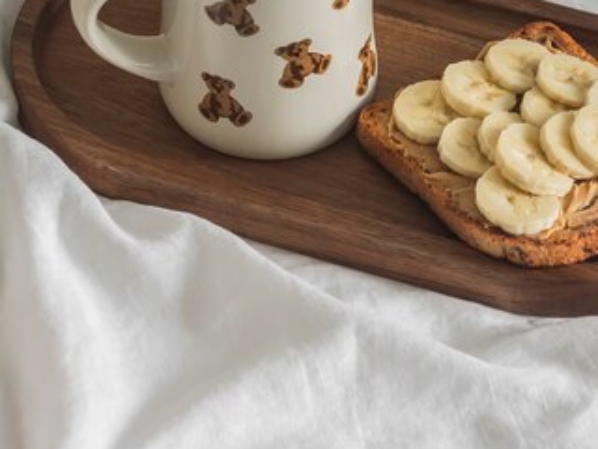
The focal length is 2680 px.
The distance between the lens and the toast slice seen at x=582, y=208 is 0.964 m.
The wooden tray seen at x=342, y=174 lies at roughly 0.996 m from the camera.
The direct distance between the white ceramic mug seen at x=247, y=14 and the banana slice seen at x=514, y=206 works out to 0.118 m.
Measured from the camera, the white ceramic mug seen at x=247, y=14 is 0.957 m away.
The segment joining the toast slice seen at x=582, y=208 and the wooden tray seen at x=342, y=174 has a length of 0.093 m.
The photo places the banana slice seen at x=514, y=206 at a depth of 0.953 m.
Relative to the camera, the surface at x=324, y=111 sits at a depth of 0.993 m.
